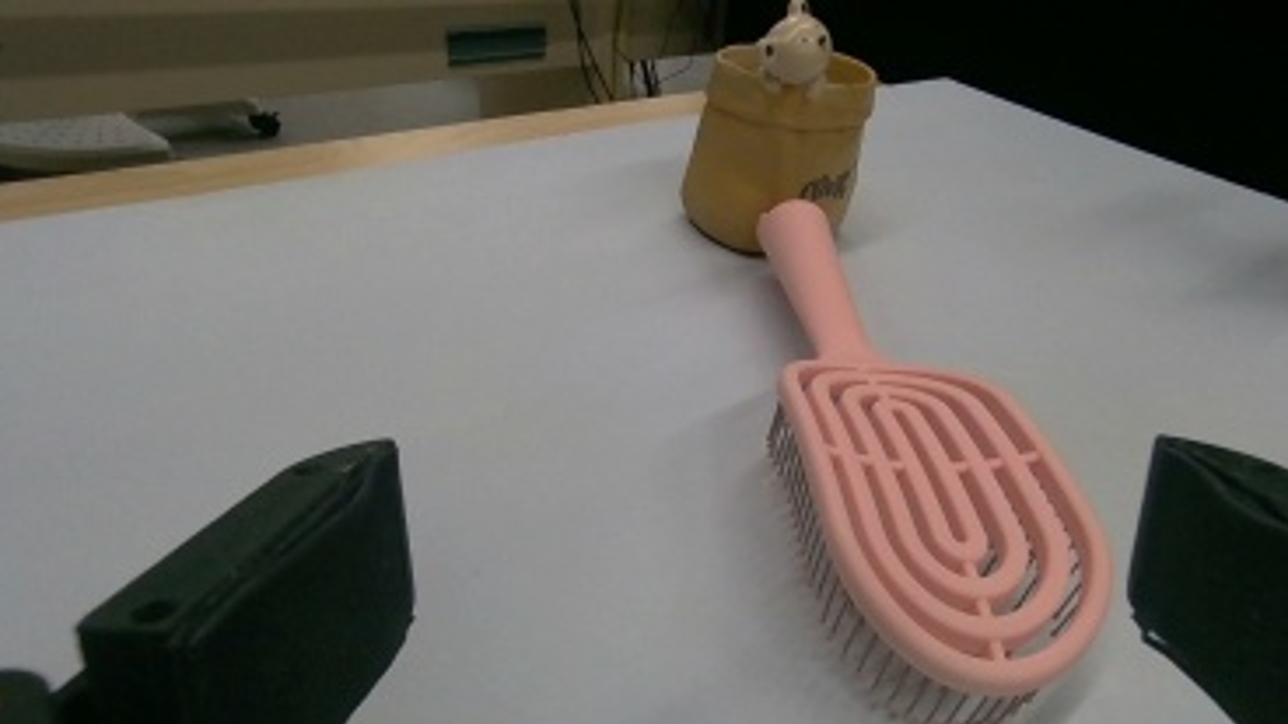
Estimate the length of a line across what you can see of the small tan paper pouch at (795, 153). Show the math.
Physical size ≈ 7.4 cm
Edge pixels: (698, 131), (855, 167)
Size in the image = √((855 − 698)² + (167 − 131)²) = 161 px
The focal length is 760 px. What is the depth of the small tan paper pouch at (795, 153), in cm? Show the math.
Depth = focal length × physical size / size in the image = 760 × 7.4 / 161 = 34.9 cm
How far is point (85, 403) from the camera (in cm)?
23.2
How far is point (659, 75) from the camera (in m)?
1.736
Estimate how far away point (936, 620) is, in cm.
16.8
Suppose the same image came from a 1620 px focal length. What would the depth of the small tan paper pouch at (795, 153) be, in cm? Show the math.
Depth = focal length × physical size / size in the image = 1620 × 7.4 / 161 = 74.5 cm
